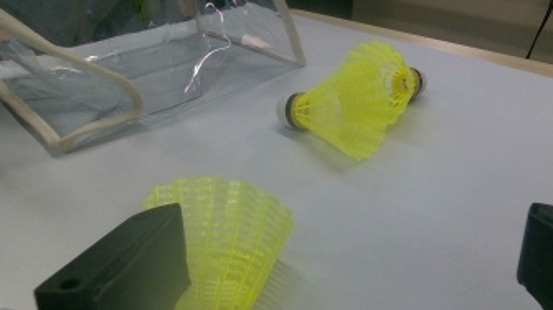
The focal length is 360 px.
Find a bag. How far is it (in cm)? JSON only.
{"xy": [177, 48], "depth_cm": 44.1}
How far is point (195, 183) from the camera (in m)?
0.135
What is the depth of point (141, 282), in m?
0.064
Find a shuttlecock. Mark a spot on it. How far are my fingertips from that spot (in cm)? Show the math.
Where the fingertips would meet: at (348, 213), depth ≈ 11.2 cm
Shuttlecock: at (347, 109), depth ≈ 26.4 cm
Forward = object depth − fingertip depth = 26.4 − 11.2 = 15.2 cm
Right of the fingertips ≈ 1.1 cm
Down from the fingertips ≈ -6.8 cm
Distance = √(forward² + right² + down²) = √(15.2² + 1.1² + (-6.8)²) = 16.7 cm
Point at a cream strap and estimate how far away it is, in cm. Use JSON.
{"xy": [0, 27], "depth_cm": 18.3}
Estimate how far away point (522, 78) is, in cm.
34.7
